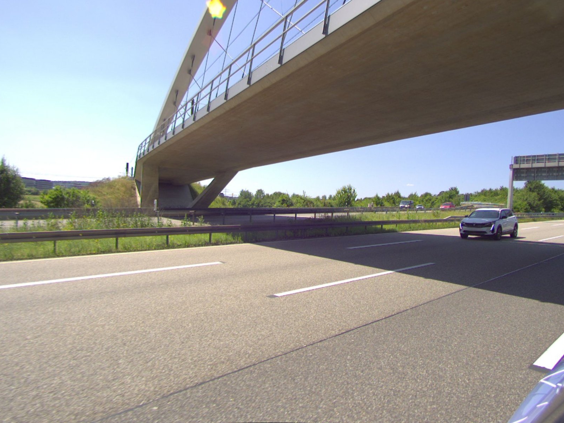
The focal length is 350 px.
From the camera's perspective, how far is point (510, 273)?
27.8 ft

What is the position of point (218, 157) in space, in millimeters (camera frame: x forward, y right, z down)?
(31418, -5785, -4739)

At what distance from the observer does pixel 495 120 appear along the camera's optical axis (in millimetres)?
16529

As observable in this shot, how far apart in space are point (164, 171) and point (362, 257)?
39.3 meters

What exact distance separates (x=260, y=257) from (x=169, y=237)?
20.7ft

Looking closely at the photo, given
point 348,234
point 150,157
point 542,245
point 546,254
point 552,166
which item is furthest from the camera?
point 552,166

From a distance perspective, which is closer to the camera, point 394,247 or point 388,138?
point 394,247

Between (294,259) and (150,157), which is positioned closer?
(294,259)

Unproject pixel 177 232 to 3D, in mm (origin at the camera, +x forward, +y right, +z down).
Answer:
(14075, -4255, 821)

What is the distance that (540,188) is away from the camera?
6834 centimetres

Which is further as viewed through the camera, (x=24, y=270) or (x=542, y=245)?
(x=542, y=245)

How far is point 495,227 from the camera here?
1804 cm

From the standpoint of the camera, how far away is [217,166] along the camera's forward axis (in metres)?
38.4

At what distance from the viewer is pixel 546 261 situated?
1048cm

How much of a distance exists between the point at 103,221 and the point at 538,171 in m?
56.9

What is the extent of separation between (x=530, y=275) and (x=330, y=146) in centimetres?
1722

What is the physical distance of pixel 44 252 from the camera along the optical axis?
1089 cm

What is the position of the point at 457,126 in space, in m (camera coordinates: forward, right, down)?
(17.74, 8.75, -4.12)

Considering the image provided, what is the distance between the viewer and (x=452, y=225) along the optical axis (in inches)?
1213

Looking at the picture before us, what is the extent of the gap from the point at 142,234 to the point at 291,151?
651 inches

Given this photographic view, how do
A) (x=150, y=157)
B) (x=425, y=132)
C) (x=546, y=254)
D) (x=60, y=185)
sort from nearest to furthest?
(x=546, y=254) → (x=425, y=132) → (x=60, y=185) → (x=150, y=157)

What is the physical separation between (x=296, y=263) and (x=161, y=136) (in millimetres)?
19897

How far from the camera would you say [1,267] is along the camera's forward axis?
8724 millimetres
